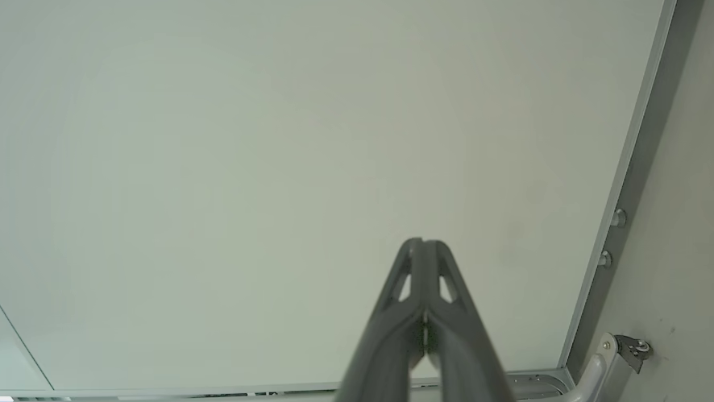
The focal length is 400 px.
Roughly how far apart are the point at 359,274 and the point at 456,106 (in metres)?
0.359

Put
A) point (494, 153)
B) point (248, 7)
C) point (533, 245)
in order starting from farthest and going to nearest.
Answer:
point (533, 245) → point (494, 153) → point (248, 7)

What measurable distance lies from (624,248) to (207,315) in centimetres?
84.3

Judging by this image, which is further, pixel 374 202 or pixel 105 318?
pixel 105 318

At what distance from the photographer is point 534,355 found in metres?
0.856

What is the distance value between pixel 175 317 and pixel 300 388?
312mm

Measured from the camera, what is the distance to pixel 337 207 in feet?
2.294

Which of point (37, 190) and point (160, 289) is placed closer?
point (37, 190)

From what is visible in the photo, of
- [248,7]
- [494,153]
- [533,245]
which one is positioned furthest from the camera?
[533,245]

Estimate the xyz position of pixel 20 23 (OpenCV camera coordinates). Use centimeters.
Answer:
(-45.0, -23.8, 58.4)

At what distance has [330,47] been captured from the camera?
0.590 meters

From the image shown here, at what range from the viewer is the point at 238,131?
25.36 inches

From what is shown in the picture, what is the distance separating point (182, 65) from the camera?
0.605 meters

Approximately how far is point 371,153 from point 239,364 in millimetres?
547

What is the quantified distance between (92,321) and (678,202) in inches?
42.74

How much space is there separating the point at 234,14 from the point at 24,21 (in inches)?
10.98

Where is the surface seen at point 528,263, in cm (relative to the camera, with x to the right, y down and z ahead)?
(33.8, 12.3, 74.2)

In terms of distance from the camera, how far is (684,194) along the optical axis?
57.8 centimetres

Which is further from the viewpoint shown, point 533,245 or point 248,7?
point 533,245

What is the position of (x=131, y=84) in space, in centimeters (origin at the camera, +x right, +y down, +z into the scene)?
(-31.9, -16.7, 61.5)

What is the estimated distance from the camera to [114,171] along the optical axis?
674mm

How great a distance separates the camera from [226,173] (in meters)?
0.674

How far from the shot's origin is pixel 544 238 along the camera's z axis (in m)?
0.715
